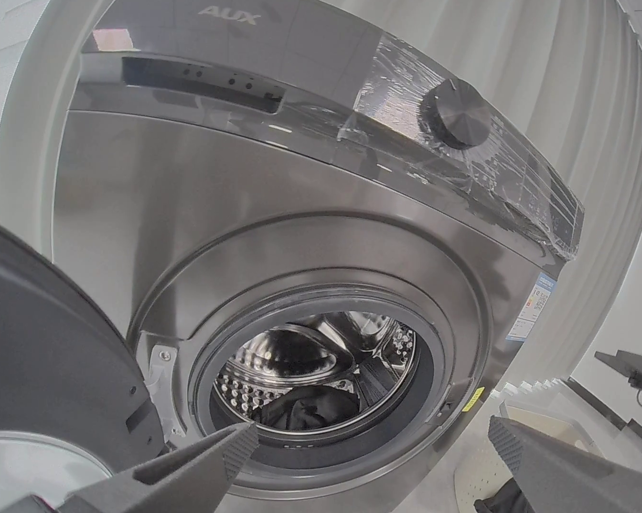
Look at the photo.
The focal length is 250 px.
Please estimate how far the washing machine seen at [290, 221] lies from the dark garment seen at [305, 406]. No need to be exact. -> 40 centimetres
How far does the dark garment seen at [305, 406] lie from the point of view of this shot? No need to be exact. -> 43 centimetres
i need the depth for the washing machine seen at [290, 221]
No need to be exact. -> 19 centimetres
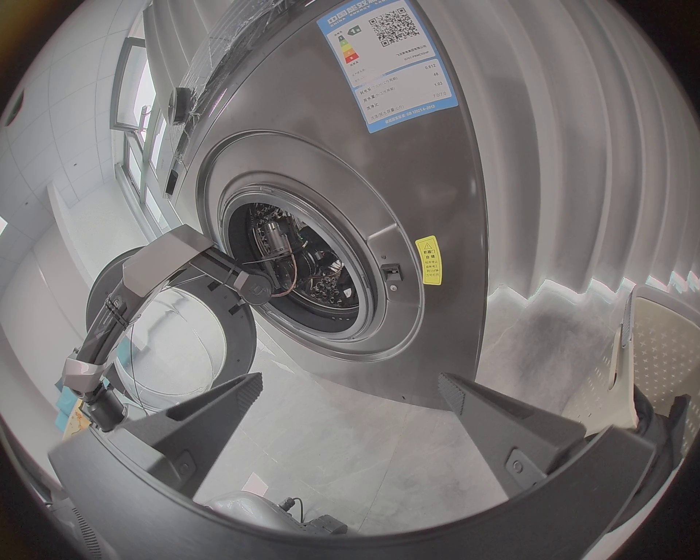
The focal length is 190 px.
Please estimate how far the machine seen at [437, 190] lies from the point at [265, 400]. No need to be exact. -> 87 centimetres
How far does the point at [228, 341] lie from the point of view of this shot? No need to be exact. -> 41 centimetres
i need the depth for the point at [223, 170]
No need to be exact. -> 21 centimetres
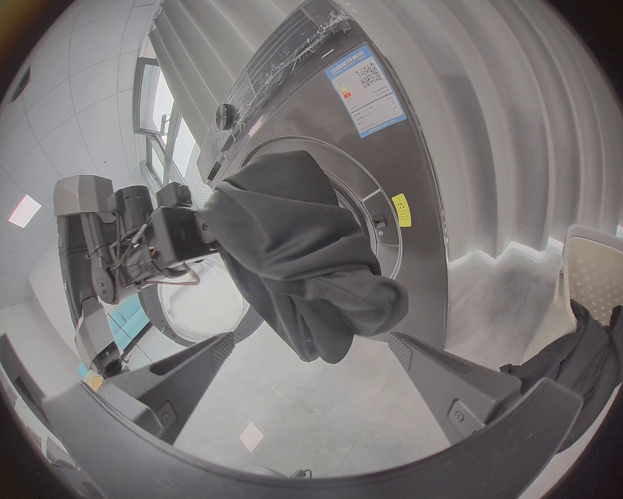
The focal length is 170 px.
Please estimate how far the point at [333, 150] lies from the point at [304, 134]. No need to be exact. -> 6 centimetres
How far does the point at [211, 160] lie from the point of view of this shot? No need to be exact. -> 40 centimetres
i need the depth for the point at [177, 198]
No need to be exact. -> 15 centimetres
